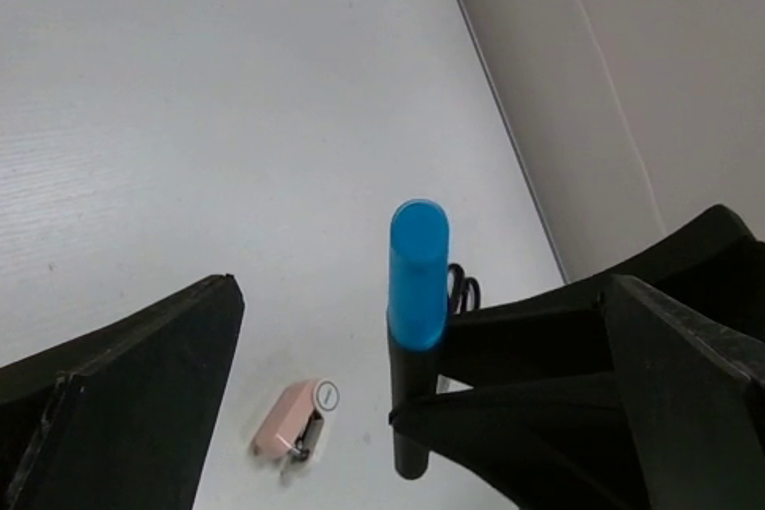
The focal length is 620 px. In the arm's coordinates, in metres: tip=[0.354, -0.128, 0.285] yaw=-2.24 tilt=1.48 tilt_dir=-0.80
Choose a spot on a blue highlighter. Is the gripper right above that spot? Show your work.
Blue highlighter: pixel (418, 240)
Where the gripper would land: (408, 290)
Gap right in the picture ≈ -0.001 m
Gap up in the picture ≈ 0.012 m
Picture right, in the arm's axes = (cos(yaw), sin(yaw)) = (cos(-2.24), sin(-2.24)) = (-0.620, -0.784)
Picture up, in the arm's axes = (-sin(yaw), cos(yaw)) = (0.784, -0.620)
Move = gap right × picture right + gap up × picture up = -0.001 × (-0.620, -0.784) + 0.012 × (0.784, -0.620) = (0.010, -0.007) m
Target = tip + move = (0.354, -0.128) + (0.010, -0.007) = (0.364, -0.135) m
Distance to move = √(0.010² + (-0.007)²) = 0.012 m
Lined up (within 0.02 m)? 0.012 < 0.02, so yes
